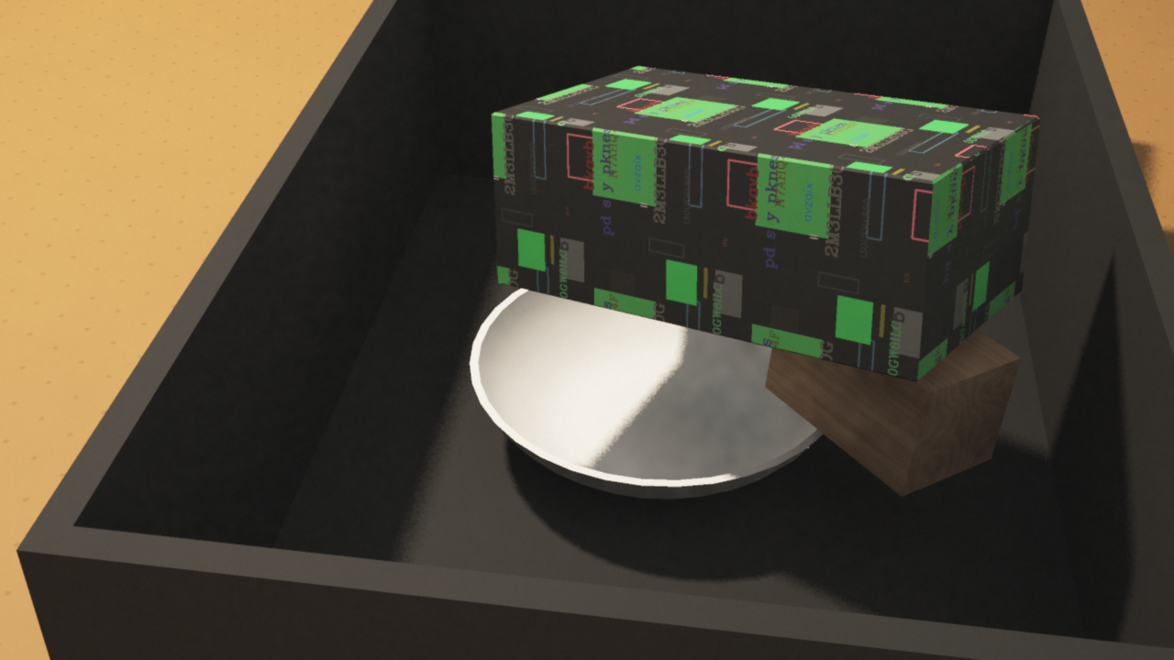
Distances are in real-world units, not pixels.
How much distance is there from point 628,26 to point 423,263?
0.145 meters

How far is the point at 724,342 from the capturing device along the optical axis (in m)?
0.589

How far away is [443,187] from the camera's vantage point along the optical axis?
709 mm

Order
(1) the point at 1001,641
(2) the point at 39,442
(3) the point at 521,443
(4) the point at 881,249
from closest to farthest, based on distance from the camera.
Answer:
(1) the point at 1001,641
(4) the point at 881,249
(3) the point at 521,443
(2) the point at 39,442

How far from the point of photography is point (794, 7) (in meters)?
0.643

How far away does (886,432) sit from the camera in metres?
0.476

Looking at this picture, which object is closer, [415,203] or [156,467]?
[156,467]

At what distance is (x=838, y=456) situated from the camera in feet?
1.801

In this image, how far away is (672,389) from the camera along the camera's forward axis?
57.5cm

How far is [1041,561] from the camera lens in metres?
0.505

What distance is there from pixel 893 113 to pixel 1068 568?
0.566 feet

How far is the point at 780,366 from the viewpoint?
1.689ft

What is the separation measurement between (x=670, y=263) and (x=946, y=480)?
0.504 ft

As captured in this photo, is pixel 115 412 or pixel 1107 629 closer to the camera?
pixel 115 412

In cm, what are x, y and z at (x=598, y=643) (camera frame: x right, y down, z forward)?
(0.3, 7.3, 33.1)

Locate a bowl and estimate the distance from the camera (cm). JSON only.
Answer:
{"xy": [632, 399], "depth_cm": 56.9}

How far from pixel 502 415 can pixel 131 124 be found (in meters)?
0.348

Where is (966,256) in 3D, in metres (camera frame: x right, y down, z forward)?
(0.117, -0.023, 0.439)
